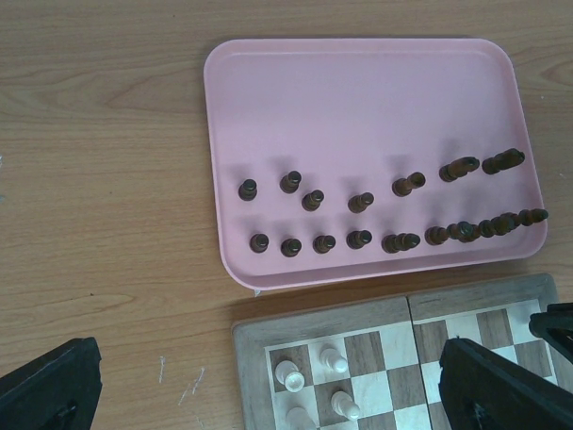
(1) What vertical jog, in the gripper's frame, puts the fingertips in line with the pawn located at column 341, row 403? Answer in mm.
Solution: Down: 156 mm.
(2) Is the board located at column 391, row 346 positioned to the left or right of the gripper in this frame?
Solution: Right.
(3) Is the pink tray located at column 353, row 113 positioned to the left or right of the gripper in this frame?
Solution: Right.
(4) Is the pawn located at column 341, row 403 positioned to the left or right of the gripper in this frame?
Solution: Right.
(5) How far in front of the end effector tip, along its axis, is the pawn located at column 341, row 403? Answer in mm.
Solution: 117 mm.
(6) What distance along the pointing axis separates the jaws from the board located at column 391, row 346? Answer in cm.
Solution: 15.3 cm.
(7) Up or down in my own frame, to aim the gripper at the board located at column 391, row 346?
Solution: Down.
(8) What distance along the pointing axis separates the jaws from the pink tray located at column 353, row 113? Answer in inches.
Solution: 11.2 in.
